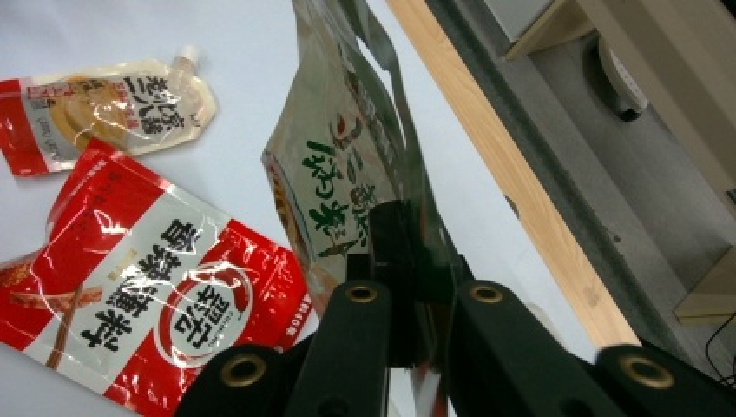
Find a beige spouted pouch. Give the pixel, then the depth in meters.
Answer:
(111, 108), 0.317 meters

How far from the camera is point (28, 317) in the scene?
0.251 m

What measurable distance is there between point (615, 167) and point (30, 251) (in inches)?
69.40

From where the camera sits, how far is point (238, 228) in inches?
13.10

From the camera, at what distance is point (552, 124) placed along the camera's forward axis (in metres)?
1.477

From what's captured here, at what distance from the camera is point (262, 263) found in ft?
1.079

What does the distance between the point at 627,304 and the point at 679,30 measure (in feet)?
2.831

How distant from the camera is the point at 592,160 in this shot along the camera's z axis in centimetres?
147.5

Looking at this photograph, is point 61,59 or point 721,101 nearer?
point 61,59

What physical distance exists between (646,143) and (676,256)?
19.92 inches

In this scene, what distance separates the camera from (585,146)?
58.77 inches

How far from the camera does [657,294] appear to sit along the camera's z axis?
1.342 metres

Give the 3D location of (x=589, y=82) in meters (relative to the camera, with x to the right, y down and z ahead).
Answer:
(0.979, -0.553, 1.651)

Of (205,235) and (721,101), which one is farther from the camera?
(721,101)

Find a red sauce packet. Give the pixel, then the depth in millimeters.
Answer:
[144,296], 287 millimeters

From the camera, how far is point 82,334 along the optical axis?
0.261m

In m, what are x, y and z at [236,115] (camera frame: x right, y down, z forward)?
(-0.129, -0.091, 0.373)

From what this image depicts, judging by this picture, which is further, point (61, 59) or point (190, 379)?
point (61, 59)

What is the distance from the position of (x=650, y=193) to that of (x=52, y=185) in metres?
1.861
